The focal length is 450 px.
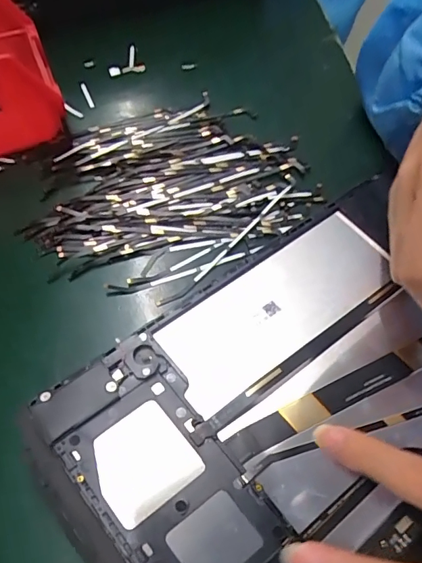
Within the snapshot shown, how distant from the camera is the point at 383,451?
174 mm

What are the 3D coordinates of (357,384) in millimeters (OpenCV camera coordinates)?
(69, 50, 205)

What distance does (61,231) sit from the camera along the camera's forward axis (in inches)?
12.85

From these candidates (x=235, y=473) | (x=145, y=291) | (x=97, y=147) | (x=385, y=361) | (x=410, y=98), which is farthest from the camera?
(x=97, y=147)

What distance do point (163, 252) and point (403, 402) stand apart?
0.18 meters

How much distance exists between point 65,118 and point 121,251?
140mm

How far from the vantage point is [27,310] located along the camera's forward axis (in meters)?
0.30

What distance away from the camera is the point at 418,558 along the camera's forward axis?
6.27 inches

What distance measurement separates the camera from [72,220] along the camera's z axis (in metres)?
0.33

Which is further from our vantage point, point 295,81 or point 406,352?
point 295,81

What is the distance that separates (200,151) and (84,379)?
0.747 ft

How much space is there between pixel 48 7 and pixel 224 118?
20.7 cm

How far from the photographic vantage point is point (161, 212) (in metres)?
0.34

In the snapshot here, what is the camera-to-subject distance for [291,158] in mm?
366

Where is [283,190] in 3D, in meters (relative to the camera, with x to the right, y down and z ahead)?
(0.053, -0.062, 0.344)

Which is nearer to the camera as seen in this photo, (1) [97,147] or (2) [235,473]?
(2) [235,473]

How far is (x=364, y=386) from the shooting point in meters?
0.20

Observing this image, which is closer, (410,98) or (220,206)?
(410,98)

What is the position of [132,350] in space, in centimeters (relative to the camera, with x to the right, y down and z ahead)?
(-3.7, 3.5, 21.2)

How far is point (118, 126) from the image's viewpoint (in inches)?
15.42

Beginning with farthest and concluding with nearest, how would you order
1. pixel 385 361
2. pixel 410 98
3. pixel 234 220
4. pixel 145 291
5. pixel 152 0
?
pixel 152 0 > pixel 234 220 > pixel 145 291 > pixel 410 98 > pixel 385 361

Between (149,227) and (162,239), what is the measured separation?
0.044 feet

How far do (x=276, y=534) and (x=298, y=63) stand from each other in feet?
1.36
